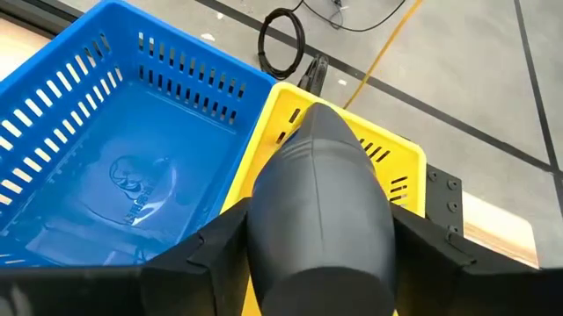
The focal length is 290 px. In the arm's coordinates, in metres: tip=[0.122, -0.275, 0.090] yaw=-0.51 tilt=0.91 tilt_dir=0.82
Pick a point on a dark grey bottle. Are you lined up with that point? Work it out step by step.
Dark grey bottle: pixel (321, 206)
Going straight down, the gripper lands at: (310, 208)
Error right in the picture ~ -0.011 m, after correcting for the viewing angle (in raw pixels, the point is right of the landing spot)
Error up in the picture ~ -0.013 m
Picture right, in the arm's axes = (cos(yaw), sin(yaw)) = (cos(-0.51), sin(-0.51)) = (0.873, -0.488)
Picture up, in the arm's axes = (-sin(yaw), cos(yaw)) = (0.488, 0.873)
Move = error right * picture right + error up * picture up = -0.011 * (0.873, -0.488) + (-0.013) * (0.488, 0.873) = (-0.016, -0.006) m
Goal = tip + move = (0.122, -0.275) + (-0.016, -0.006) = (0.106, -0.281) m
Length of the move = sqrt((-0.016)**2 + (-0.006)**2) = 0.017 m
Lined up (within 0.02 m)? 0.017 < 0.02, so yes
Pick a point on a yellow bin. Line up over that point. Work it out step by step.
Yellow bin: pixel (400, 171)
Going straight down, the gripper lands at: (310, 208)
Error right in the picture ~ 0.091 m
Error up in the picture ~ 0.053 m
Picture right, in the arm's axes = (cos(yaw), sin(yaw)) = (cos(-0.51), sin(-0.51)) = (0.873, -0.488)
Picture up, in the arm's axes = (-sin(yaw), cos(yaw)) = (0.488, 0.873)
Move = error right * picture right + error up * picture up = 0.091 * (0.873, -0.488) + 0.053 * (0.488, 0.873) = (0.105, 0.002) m
Goal = tip + move = (0.122, -0.275) + (0.105, 0.002) = (0.227, -0.273) m
Length of the move = sqrt(0.105**2 + 0.002**2) = 0.105 m
Lined up already (within 0.02 m)? 0.105 >= 0.02, so no
